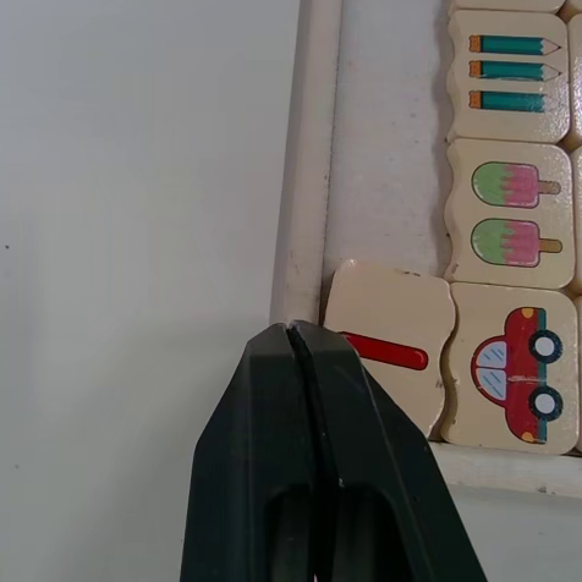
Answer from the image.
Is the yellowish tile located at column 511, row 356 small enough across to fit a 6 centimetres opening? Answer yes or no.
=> yes
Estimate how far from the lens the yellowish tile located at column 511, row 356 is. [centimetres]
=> 10.2
